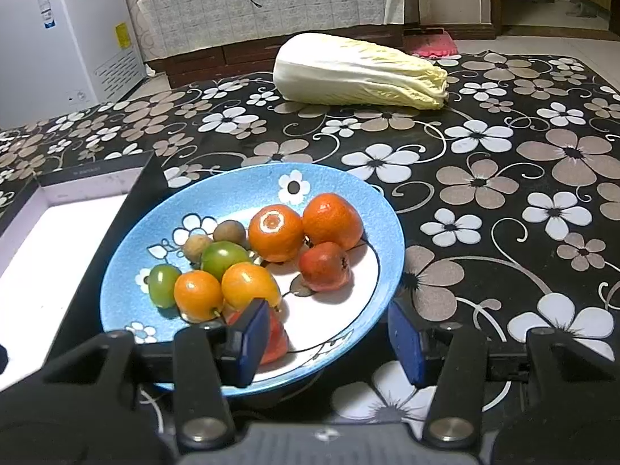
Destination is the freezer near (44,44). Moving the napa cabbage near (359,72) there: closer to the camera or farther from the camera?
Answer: Farther
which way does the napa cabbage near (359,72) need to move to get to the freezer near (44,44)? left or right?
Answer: Left
